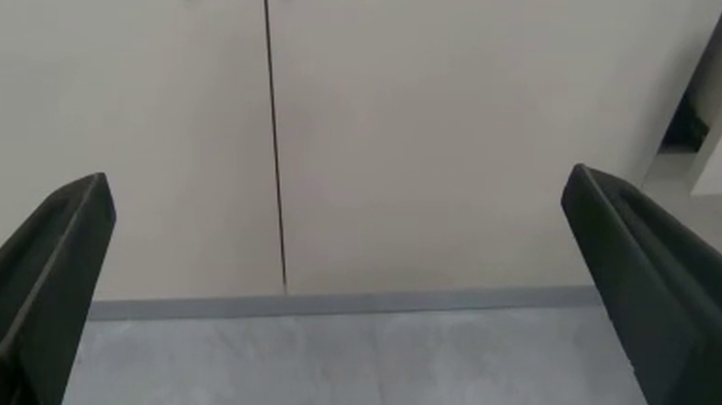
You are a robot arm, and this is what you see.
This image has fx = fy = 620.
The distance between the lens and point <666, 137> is 0.68 m.
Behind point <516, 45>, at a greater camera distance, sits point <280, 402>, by 0.20 m.
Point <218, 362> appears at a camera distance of 0.80 m.
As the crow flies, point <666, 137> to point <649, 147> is 0.02 m.
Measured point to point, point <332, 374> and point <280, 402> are 0.08 m apart.
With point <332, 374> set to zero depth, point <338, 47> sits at -0.26 m.
